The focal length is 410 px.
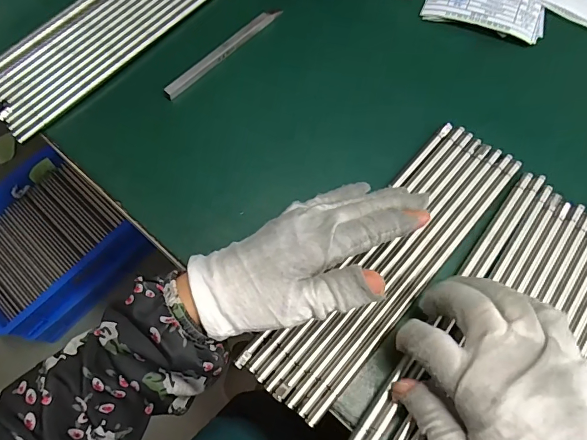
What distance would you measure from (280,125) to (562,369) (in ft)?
0.831

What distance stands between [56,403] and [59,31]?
1.061ft

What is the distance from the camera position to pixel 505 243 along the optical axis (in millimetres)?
306

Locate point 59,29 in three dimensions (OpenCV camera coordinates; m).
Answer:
(-0.218, -0.177, 0.362)

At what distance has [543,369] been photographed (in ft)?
0.719

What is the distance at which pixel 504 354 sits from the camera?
0.725 feet

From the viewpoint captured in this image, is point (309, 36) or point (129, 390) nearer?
point (129, 390)

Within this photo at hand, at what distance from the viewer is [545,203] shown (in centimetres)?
32.0

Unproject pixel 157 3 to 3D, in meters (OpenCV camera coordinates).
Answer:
(-0.130, -0.205, 0.382)

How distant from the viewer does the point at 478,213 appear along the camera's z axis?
314mm

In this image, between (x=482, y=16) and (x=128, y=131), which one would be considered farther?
(x=482, y=16)

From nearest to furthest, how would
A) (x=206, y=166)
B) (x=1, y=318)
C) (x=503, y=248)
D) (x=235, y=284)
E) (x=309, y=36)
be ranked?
(x=235, y=284) < (x=503, y=248) < (x=206, y=166) < (x=309, y=36) < (x=1, y=318)

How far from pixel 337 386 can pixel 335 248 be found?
3.61 inches

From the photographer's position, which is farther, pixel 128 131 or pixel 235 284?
pixel 128 131

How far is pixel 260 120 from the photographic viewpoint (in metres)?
0.355

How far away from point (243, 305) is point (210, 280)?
0.024 metres

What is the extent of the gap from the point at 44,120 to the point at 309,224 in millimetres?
239

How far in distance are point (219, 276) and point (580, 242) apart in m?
0.253

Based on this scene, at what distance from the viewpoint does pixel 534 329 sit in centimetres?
22.7

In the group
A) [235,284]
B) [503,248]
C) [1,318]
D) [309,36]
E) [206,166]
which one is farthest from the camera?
[1,318]

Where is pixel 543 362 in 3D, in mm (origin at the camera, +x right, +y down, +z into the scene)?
(125, 73, 221)

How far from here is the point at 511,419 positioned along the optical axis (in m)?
0.207

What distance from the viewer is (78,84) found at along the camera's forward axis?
1.116 feet
